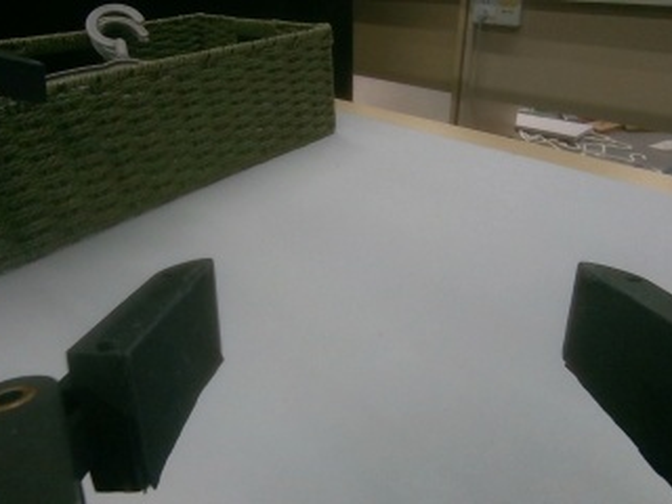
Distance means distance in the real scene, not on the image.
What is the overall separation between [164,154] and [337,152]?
185 mm

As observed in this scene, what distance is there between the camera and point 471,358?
0.253 metres

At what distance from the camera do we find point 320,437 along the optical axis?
21.8 centimetres

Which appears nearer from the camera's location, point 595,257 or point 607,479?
point 607,479

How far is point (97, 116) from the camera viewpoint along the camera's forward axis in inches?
13.96

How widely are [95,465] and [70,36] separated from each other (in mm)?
608

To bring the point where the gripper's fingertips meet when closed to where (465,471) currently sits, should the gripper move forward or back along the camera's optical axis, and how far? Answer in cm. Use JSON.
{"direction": "forward", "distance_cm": 8.8}

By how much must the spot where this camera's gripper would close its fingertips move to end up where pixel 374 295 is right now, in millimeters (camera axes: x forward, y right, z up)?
(191, 14, -22)

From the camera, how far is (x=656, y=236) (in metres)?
0.341

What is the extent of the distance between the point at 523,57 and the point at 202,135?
4.921 ft

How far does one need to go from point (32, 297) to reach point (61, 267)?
0.113ft

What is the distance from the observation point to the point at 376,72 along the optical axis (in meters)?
2.010

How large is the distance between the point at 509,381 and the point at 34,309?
30.1 centimetres

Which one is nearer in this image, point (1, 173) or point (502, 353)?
point (502, 353)

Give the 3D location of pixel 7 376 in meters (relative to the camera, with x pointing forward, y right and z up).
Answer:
(0.261, -0.185, -0.070)

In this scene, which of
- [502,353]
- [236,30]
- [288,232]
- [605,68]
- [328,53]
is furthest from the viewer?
[605,68]

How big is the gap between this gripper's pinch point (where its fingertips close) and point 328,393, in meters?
0.145

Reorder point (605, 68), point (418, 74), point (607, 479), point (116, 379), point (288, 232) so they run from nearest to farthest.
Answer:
1. point (116, 379)
2. point (607, 479)
3. point (288, 232)
4. point (605, 68)
5. point (418, 74)

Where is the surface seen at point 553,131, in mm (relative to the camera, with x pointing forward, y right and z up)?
(2205, 1071, 595)

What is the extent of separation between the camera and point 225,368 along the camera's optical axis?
257 mm

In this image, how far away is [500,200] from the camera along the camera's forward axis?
0.401 metres

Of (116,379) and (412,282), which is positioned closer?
(116,379)

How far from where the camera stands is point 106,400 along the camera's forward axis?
68 millimetres

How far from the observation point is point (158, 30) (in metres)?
0.605

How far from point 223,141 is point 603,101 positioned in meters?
1.472

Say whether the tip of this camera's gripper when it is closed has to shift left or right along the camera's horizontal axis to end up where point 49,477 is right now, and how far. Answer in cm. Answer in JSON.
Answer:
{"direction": "left", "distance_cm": 4.2}

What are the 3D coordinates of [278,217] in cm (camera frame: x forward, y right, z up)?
(39.4, -4.9, 3.0)
